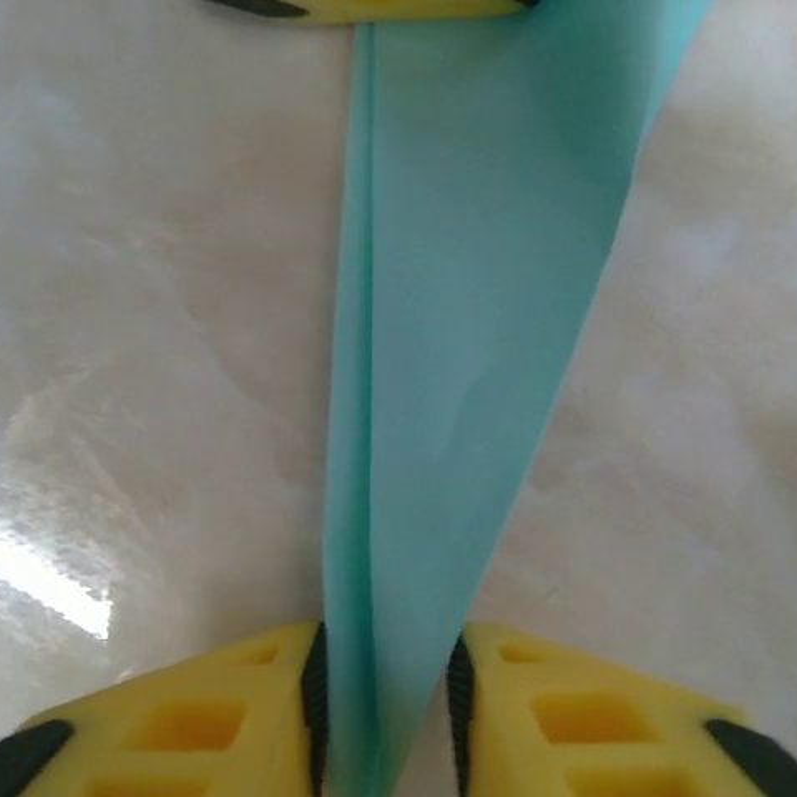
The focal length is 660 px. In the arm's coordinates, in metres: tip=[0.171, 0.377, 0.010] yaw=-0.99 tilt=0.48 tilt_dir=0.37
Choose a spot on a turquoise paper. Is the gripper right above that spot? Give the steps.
Turquoise paper: pixel (498, 132)
Spot straight below the gripper: (389, 646)
Error right in the picture ≈ 0.017 m
Error up in the picture ≈ 0.076 m
Picture right, in the arm's axes = (cos(yaw), sin(yaw)) = (cos(-0.99), sin(-0.99)) = (0.549, -0.836)
Picture up, in the arm's axes = (-sin(yaw), cos(yaw)) = (0.836, 0.549)
Move = error right · picture right + error up · picture up = 0.017 · (0.549, -0.836) + 0.076 · (0.836, 0.549) = (0.073, 0.028) m
Goal = tip + move = (0.171, 0.377) + (0.073, 0.028) = (0.244, 0.405) m
Distance to move = √(0.073² + 0.028²) = 0.078 m
Lined up (within 0.02 m)? 0.078 ≥ 0.02, so no
